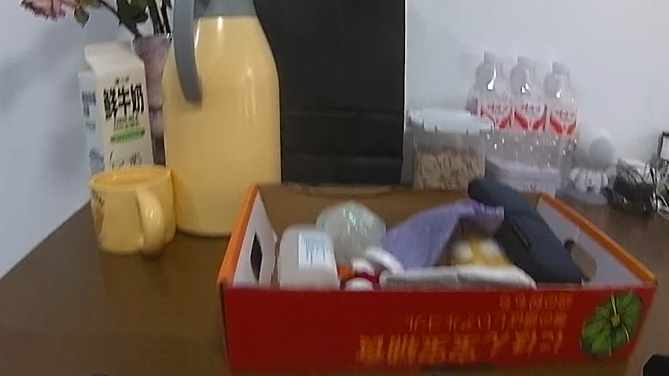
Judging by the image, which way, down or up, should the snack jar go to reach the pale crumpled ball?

down

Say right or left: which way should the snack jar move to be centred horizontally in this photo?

left

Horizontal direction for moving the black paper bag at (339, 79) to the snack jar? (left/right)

right

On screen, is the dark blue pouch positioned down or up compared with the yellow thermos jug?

down

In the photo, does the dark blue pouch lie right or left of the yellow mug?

right

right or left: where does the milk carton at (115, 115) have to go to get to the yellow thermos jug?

right

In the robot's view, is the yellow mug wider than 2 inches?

yes

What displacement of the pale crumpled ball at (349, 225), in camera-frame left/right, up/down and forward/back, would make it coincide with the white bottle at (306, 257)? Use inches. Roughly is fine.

left 2 inches / down 1 inch / back 3 inches

